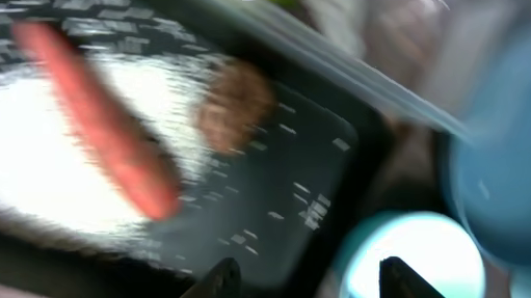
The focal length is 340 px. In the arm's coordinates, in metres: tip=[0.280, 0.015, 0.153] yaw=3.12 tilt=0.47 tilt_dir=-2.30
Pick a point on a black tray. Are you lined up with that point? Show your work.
Black tray: pixel (324, 138)
Spot straight below the gripper: (239, 179)
Gap right in the image ≈ 0.065 m
Gap up in the image ≈ 0.029 m
Image right, in the arm's axes = (cos(yaw), sin(yaw)) = (cos(3.12), sin(3.12)) = (-1.000, 0.022)
Image up, in the arm's axes = (-sin(yaw), cos(yaw)) = (-0.022, -1.000)
Move = gap right × image right + gap up × image up = 0.065 × (-1.000, 0.022) + 0.029 × (-0.022, -1.000) = (-0.066, -0.028) m
Goal = tip + move = (0.280, 0.015) + (-0.066, -0.028) = (0.214, -0.013) m
Distance to move = √((-0.066)² + (-0.028)²) = 0.072 m
Lined up (within 0.02 m)? 0.072 ≥ 0.02, so no
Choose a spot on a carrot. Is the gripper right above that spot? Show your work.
Carrot: pixel (107, 124)
Spot straight below the gripper: (239, 179)
Gap right in the image ≈ -0.082 m
Gap up in the image ≈ 0.040 m
Image right, in the arm's axes = (cos(yaw), sin(yaw)) = (cos(3.12), sin(3.12)) = (-1.000, 0.022)
Image up, in the arm's axes = (-sin(yaw), cos(yaw)) = (-0.022, -1.000)
Move = gap right × image right + gap up × image up = -0.082 × (-1.000, 0.022) + 0.040 × (-0.022, -1.000) = (0.081, -0.042) m
Goal = tip + move = (0.280, 0.015) + (0.081, -0.042) = (0.361, -0.027) m
Distance to move = √(0.081² + (-0.042)²) = 0.091 m
Lined up (within 0.02 m)? 0.091 ≥ 0.02, so no
